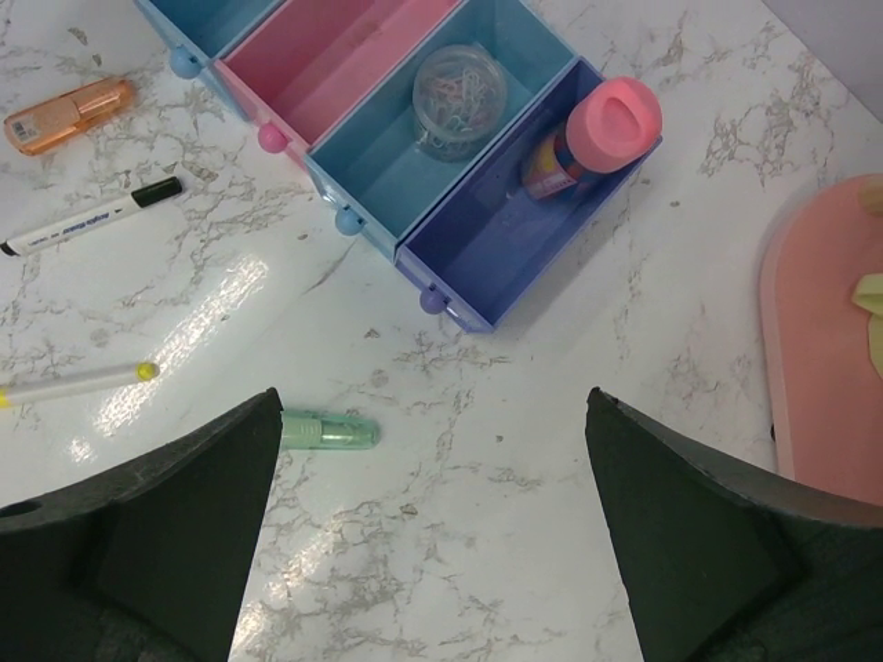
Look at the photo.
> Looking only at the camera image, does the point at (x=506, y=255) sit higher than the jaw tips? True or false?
true
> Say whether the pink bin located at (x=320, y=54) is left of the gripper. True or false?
true
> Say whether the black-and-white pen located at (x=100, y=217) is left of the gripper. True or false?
true
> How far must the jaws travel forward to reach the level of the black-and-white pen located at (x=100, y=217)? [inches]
8.5 in
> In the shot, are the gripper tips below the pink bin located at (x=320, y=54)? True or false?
true
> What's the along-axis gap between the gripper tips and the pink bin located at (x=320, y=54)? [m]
0.322 m
